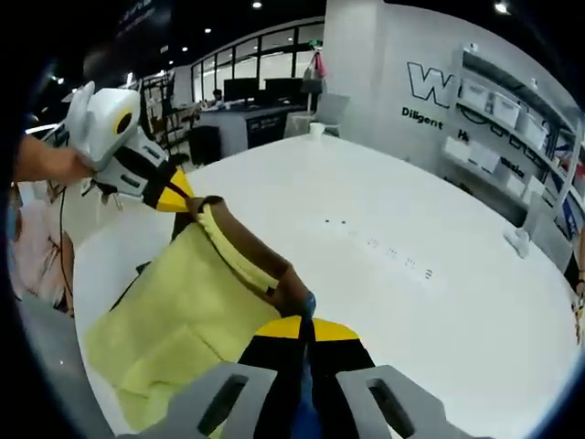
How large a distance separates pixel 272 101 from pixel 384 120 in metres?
1.53

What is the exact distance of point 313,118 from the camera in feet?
6.77

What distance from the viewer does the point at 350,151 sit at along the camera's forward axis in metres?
0.75

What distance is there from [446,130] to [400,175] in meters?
1.89

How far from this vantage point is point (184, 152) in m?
2.81

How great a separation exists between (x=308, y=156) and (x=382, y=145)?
2010 mm

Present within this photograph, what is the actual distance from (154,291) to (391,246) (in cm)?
39.7

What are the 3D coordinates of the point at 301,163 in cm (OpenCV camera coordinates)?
(-0.8, -21.5, 61.0)

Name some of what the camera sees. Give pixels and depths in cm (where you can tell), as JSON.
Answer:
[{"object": "cup", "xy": [316, 128], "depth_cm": 77.2}, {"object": "band", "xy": [265, 265]}, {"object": "yellow cloth", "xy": [183, 315]}]

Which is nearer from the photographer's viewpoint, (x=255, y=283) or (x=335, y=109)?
(x=255, y=283)

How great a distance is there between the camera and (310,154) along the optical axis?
26.90 inches

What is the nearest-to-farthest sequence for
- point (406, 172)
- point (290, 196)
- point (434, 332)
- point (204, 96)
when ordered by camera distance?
1. point (434, 332)
2. point (290, 196)
3. point (406, 172)
4. point (204, 96)

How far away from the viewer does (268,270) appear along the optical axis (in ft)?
0.45

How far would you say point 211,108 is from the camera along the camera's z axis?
2.00m

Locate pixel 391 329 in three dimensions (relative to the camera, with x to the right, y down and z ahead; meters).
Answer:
(0.124, 0.142, 0.226)

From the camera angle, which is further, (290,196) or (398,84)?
(398,84)

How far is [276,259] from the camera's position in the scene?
140mm

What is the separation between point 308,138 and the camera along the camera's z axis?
2.802ft
